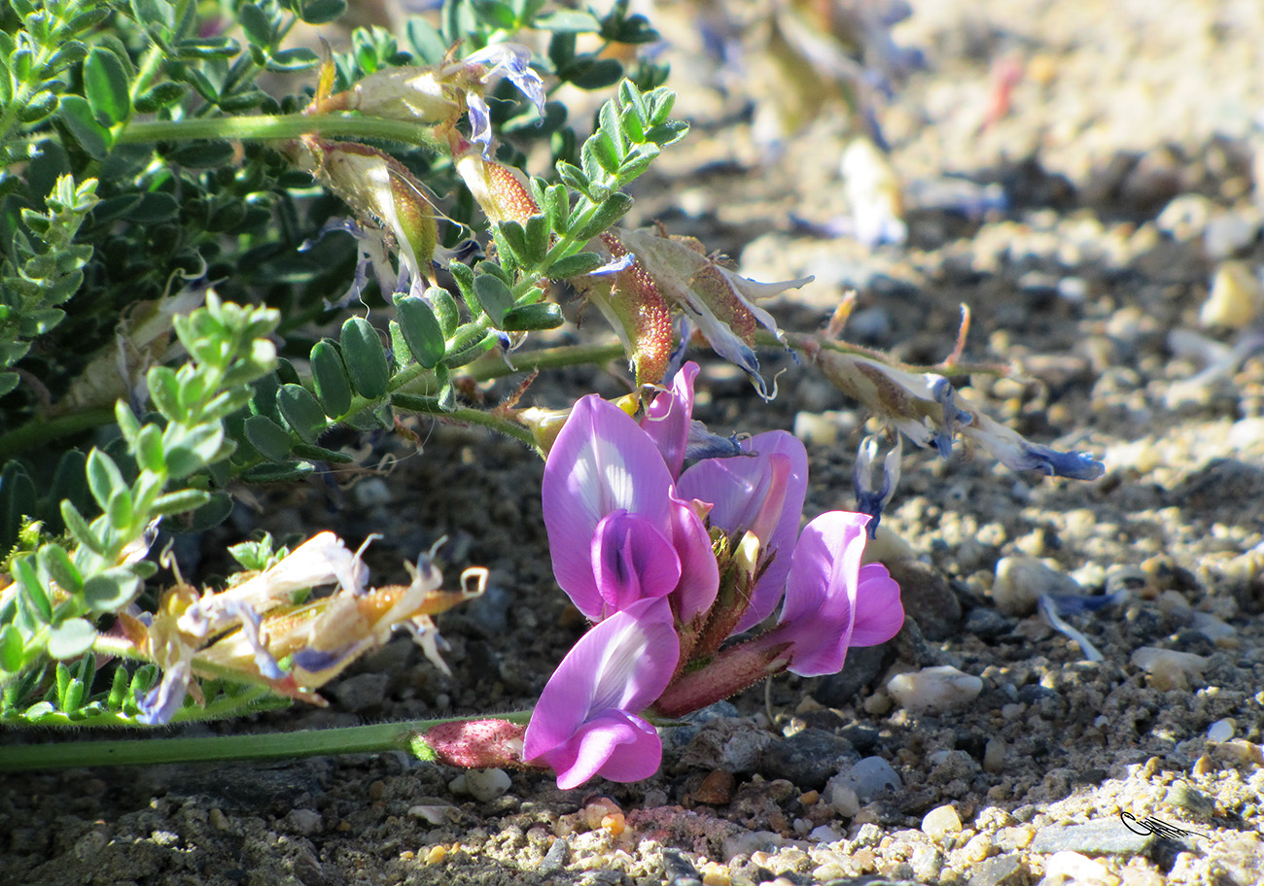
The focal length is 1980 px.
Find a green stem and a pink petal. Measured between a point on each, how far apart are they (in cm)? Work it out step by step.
Green stem: pixel (278, 129), depth ≈ 15.8 cm
Pink petal: pixel (597, 489), depth ≈ 15.3 cm
Offset across the image ≈ 3.8 cm
Depth offset = 15.8 - 15.3 = 0.5 cm
Total distance = sqrt(offset across the image^2 + depth offset^2) = sqrt(3.8^2 + 0.5^2) = 3.8 cm
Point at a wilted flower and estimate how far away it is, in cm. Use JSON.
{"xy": [290, 629], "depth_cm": 13.8}
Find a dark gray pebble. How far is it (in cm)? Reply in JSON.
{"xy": [808, 758], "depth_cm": 17.0}
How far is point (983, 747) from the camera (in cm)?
17.4
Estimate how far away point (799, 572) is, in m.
0.16
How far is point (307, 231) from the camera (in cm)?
19.4
